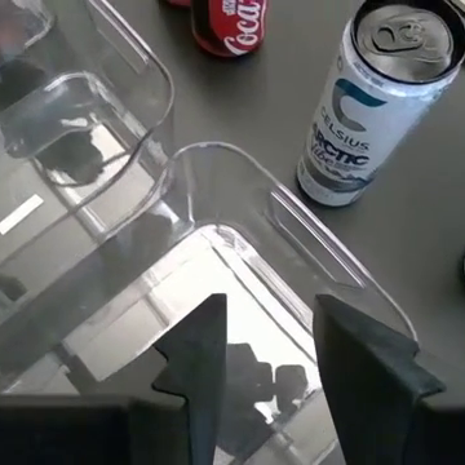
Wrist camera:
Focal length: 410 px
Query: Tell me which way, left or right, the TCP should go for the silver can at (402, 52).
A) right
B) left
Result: A
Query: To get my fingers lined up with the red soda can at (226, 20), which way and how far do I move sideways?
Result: left by 1.7 centimeters
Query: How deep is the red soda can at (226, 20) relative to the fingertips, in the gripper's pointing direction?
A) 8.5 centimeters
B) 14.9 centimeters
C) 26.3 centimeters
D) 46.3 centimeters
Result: C
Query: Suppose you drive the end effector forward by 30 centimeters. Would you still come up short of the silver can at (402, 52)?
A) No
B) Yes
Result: A
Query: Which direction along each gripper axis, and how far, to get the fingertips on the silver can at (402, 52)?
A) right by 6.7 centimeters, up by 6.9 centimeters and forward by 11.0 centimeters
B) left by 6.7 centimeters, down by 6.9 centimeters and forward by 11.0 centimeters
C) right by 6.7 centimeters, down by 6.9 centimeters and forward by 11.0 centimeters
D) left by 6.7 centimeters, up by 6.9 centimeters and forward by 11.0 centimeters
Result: A
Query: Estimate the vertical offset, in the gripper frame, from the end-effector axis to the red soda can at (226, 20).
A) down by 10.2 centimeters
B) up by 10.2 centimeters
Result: B
